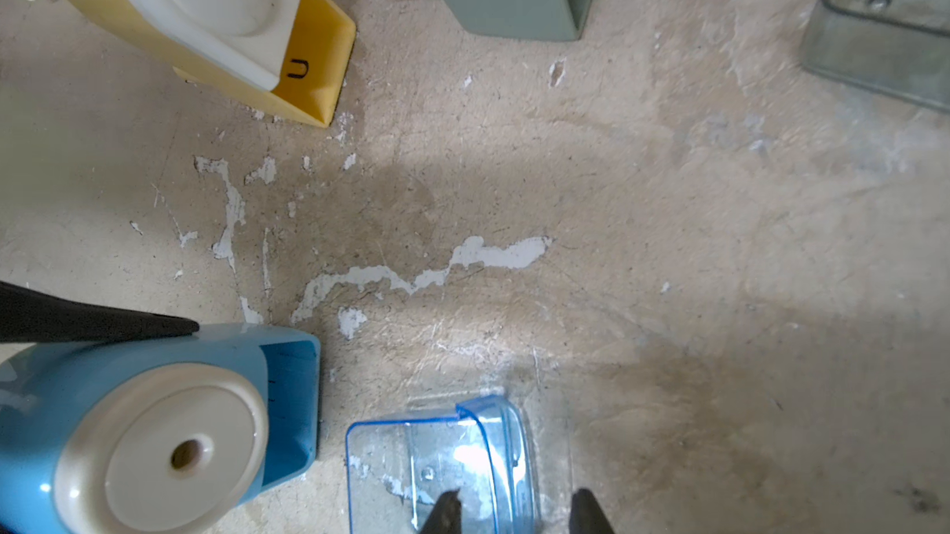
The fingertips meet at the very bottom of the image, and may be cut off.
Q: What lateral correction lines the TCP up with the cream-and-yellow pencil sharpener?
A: 0.094 m to the left.
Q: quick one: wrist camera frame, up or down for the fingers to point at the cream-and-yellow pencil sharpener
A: Up.
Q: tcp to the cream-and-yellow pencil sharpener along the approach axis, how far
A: 0.088 m.
